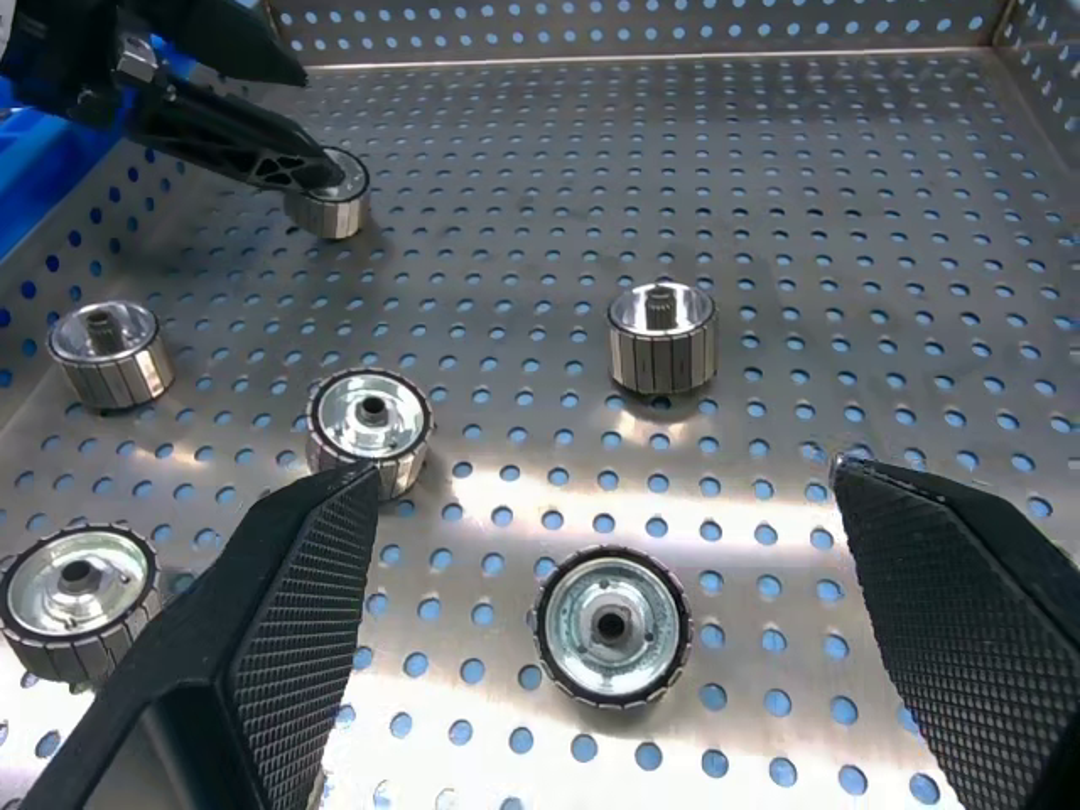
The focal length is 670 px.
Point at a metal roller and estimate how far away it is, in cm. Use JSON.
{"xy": [662, 321], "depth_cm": 23.0}
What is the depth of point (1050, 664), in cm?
6.2
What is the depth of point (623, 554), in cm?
17.1
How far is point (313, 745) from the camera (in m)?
0.073
